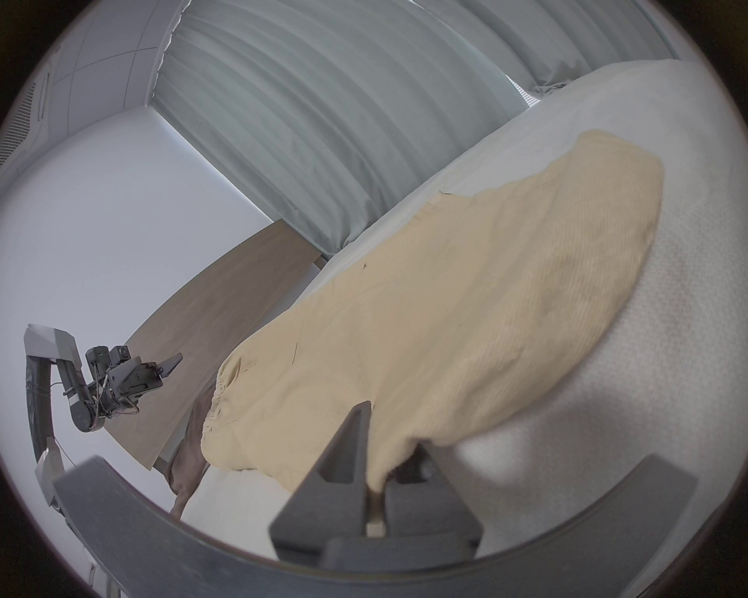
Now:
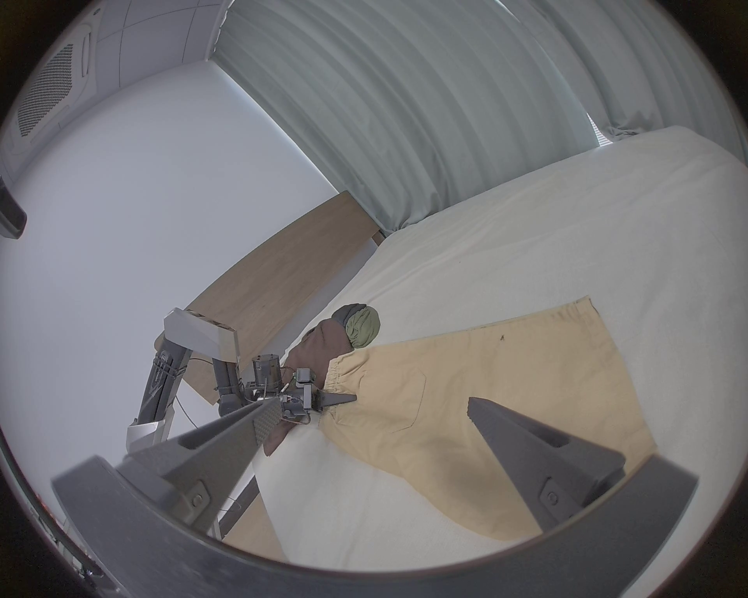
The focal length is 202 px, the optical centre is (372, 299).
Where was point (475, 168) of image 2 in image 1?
[405, 164]
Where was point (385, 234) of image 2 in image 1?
[327, 257]
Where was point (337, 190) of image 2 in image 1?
[271, 220]
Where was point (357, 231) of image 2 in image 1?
[296, 258]
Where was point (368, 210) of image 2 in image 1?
[306, 236]
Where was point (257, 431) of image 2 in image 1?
on the gripper
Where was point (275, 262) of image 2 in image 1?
[201, 302]
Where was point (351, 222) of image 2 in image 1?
[288, 250]
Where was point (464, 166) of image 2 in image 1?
[393, 166]
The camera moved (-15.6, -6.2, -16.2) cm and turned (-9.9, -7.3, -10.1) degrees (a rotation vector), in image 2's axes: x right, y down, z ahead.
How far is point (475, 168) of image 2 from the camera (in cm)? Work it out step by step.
Same point in image 1: (405, 164)
Lens distortion: too large to triangulate
Depth: about 89.0 cm
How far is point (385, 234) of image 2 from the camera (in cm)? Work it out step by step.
Same point in image 1: (327, 257)
Lens distortion: small
Corrected for the turn = (327, 257) rotated by (9.9, 7.3, 10.1) degrees = (363, 215)
Disparity in x = 363 - 385 = -22 px
Pixels from centre = 363 - 372 = -9 px
Depth = (focal length * move right - pixels from centre * move ahead) / disparity = (202 * (-15.6) - (-9) * (-16.2)) / (-22) = (-3151.2 - 145.8) / (-22) = -3297 / (-22) = 149.9 cm
